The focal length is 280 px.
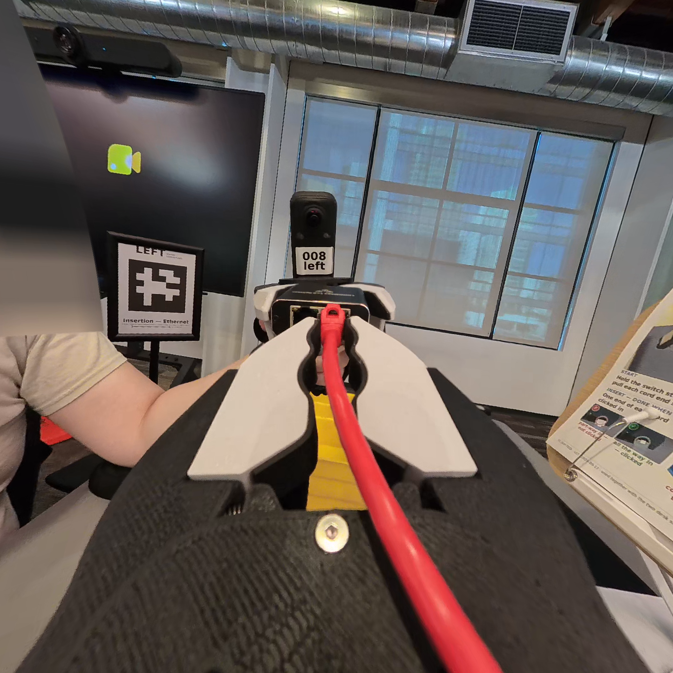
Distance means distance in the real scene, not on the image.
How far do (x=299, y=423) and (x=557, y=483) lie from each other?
647 millimetres

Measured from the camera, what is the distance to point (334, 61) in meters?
2.12

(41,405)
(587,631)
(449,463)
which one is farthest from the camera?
(41,405)

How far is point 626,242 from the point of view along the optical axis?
8.558 feet

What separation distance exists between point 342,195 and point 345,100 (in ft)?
2.70

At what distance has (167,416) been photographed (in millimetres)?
370

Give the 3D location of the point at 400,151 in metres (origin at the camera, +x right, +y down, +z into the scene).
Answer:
(0.628, -1.809, 2.757)

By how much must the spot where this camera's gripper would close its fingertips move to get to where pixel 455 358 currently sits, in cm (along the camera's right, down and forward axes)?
(124.8, 23.7, 282.3)

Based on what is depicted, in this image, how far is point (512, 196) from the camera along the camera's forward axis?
2.79m

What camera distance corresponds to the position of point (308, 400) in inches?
3.26

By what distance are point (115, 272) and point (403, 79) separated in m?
3.01

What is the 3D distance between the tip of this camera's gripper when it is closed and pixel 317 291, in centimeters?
3.2

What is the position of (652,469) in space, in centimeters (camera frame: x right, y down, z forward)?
(26.3, 11.1, 23.5)

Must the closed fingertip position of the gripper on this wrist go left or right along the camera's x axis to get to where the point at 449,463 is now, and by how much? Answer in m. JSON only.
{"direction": "right", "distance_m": 0.027}

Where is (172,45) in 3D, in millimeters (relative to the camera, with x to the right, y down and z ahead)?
(-1443, -2571, 2491)

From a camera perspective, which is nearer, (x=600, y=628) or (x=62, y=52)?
(x=600, y=628)

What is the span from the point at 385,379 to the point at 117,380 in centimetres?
42.3

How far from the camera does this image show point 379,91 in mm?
2592

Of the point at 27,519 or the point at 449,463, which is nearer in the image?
the point at 449,463

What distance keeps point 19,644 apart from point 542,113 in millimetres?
3892

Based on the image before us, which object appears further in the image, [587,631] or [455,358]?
[455,358]

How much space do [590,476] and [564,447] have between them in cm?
4.0

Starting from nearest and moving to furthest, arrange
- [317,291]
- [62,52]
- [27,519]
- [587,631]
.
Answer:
[587,631], [317,291], [27,519], [62,52]

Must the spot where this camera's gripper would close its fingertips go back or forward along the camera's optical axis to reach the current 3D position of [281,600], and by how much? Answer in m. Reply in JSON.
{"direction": "back", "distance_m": 0.102}

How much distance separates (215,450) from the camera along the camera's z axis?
0.225ft

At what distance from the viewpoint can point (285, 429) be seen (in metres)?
0.07

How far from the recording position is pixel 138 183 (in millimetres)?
1415
